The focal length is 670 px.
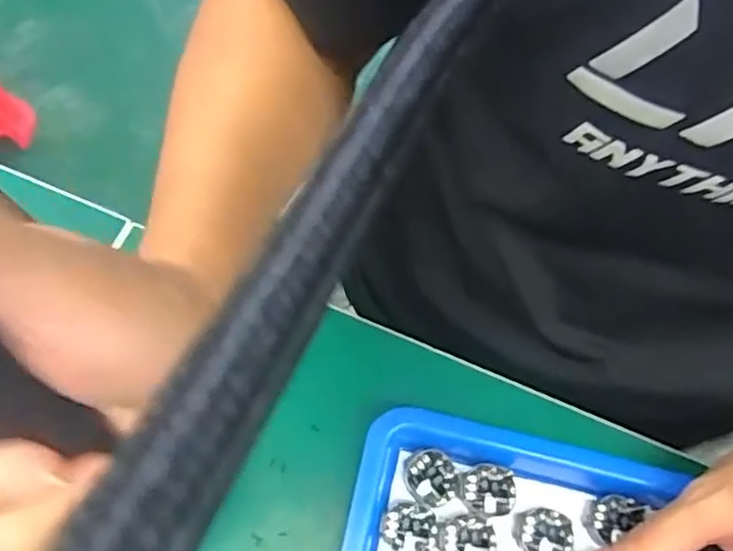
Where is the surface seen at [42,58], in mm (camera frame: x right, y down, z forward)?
(-654, -439, 1359)

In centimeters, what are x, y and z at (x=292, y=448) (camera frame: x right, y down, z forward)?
(-3.8, 9.0, 35.2)

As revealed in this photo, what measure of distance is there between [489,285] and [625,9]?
0.585ft

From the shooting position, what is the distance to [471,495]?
0.336 metres

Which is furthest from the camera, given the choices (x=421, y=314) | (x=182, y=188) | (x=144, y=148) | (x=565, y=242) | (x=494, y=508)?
(x=144, y=148)

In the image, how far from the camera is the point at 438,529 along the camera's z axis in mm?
329

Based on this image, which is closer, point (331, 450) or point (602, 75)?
point (602, 75)

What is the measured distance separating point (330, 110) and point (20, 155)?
1.111m

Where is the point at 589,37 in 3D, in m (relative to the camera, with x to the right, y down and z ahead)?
(0.067, -0.071, 0.201)

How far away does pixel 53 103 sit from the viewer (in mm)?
1333

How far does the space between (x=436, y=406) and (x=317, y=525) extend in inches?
3.48

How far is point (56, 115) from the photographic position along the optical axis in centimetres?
132.4

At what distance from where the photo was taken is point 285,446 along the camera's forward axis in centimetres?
35.1

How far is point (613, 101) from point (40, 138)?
4.258 feet

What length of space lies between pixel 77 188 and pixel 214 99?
1.092 metres

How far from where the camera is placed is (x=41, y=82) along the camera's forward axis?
4.395ft

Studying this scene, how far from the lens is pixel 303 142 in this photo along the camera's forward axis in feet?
1.012

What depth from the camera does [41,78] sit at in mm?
1342

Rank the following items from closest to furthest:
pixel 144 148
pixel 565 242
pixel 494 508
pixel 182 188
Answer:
pixel 182 188 < pixel 565 242 < pixel 494 508 < pixel 144 148

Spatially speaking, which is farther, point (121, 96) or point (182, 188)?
point (121, 96)

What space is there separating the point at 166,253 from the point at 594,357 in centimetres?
21.1

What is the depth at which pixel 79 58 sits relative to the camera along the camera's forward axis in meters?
1.402

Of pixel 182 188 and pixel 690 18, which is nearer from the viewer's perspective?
pixel 690 18
